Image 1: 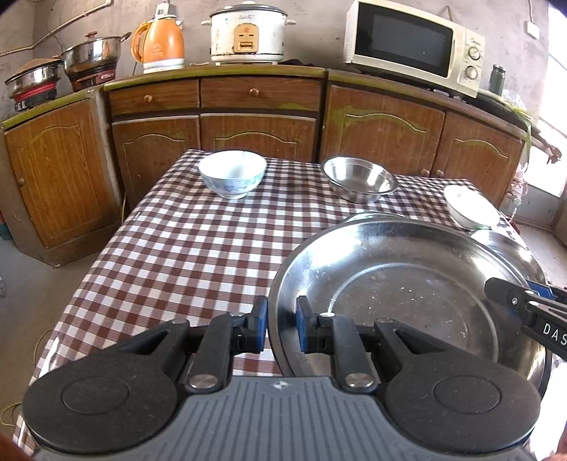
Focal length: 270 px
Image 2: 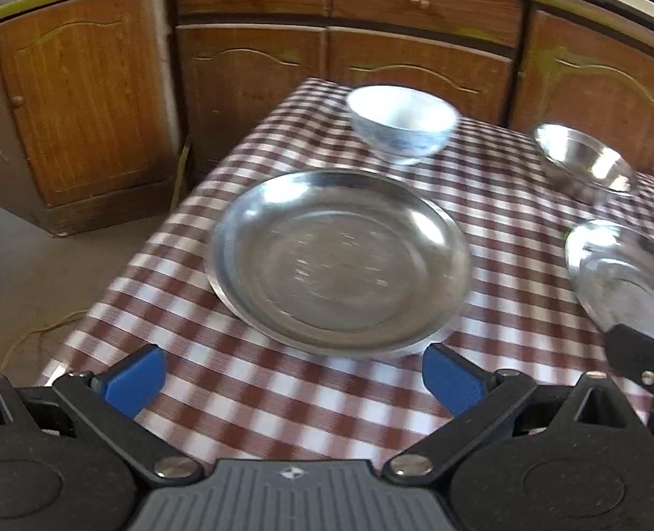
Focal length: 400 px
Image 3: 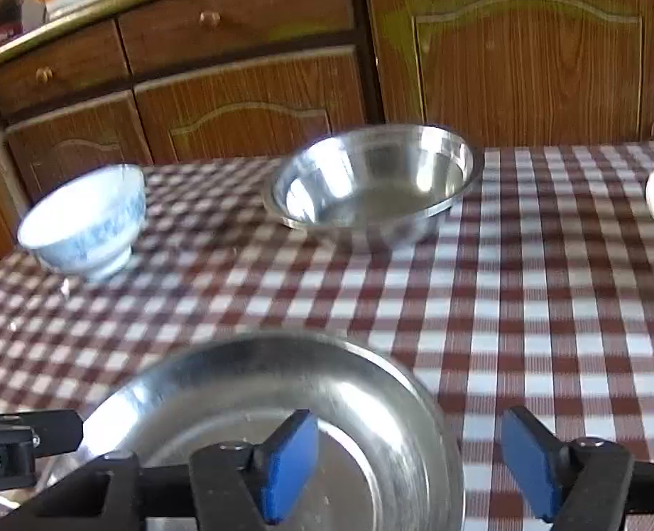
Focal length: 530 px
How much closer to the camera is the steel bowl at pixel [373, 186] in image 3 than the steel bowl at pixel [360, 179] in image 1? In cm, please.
13
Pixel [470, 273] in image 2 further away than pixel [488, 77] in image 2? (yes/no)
No.
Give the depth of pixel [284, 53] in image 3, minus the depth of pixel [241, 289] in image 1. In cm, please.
32
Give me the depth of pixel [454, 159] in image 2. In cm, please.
48
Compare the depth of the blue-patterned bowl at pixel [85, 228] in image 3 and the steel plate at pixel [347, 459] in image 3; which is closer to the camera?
steel plate
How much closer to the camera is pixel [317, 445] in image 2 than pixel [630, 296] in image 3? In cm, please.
6
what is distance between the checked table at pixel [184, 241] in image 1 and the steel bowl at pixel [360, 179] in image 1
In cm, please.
40
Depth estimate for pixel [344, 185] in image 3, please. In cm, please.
44
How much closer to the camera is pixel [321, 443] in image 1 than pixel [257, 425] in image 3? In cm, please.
23
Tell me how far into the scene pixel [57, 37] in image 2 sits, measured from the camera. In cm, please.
64
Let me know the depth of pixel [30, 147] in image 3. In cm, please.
89
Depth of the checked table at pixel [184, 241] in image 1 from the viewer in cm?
40
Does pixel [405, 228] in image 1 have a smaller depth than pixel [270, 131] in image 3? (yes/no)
Yes.
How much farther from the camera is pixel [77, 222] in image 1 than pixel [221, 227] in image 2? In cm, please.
53
